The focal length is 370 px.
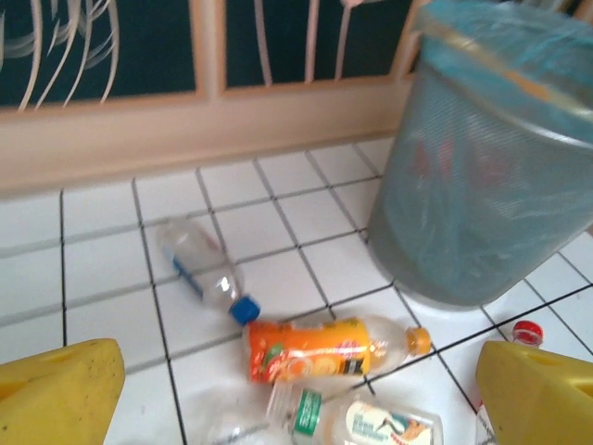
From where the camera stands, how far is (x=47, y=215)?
50.6 cm

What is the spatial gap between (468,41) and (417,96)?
81 millimetres

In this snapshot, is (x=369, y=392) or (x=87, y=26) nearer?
(x=369, y=392)

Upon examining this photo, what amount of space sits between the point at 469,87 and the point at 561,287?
409mm

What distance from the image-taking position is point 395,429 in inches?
12.85

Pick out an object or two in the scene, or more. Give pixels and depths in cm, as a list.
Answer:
- blue-capped bottle (204,269): 43.6 cm
- orange-label bottle (320,350): 36.6 cm
- bin (482,195): 33.7 cm
- green-and-white label bottle (371,422): 32.9 cm
- white tiles (93,232): 49.7 cm

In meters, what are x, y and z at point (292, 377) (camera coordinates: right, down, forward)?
(-0.002, 0.152, 0.363)

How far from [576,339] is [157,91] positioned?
66.9cm

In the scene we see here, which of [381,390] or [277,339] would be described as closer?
[277,339]

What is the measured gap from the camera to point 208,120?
0.594 m

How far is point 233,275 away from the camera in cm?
46.1

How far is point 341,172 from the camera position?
645 mm

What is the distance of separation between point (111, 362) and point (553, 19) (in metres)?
0.545

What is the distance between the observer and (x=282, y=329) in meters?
0.375

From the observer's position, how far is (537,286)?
0.530 metres

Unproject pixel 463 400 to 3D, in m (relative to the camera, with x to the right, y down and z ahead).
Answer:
(0.190, 0.198, 0.409)

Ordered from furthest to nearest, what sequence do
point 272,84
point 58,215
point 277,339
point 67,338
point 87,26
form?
1. point 272,84
2. point 58,215
3. point 87,26
4. point 67,338
5. point 277,339

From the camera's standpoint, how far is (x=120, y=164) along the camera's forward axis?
1.917ft
